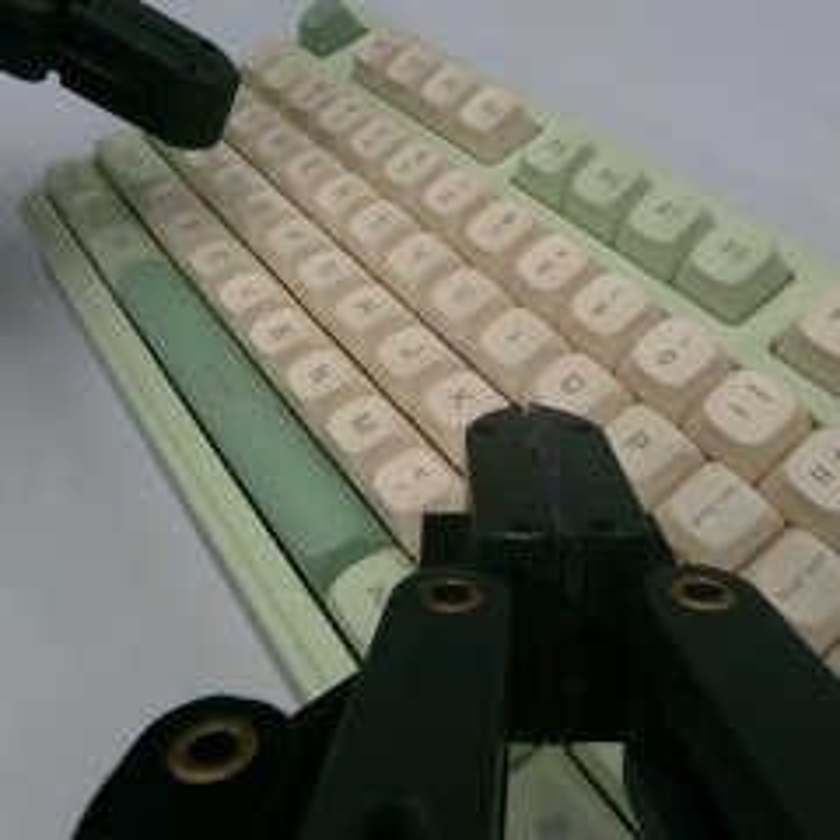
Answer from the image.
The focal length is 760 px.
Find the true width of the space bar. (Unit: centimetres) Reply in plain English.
The physical width of the space bar comes out to 1.7 centimeters.
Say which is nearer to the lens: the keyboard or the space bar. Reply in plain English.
Comparing the keyboard with the space bar, the nearer to the camera is the space bar.
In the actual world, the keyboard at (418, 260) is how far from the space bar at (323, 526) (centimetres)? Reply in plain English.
Taking depth into account, the keyboard at (418, 260) and the space bar at (323, 526) are 7.3 centimeters apart.
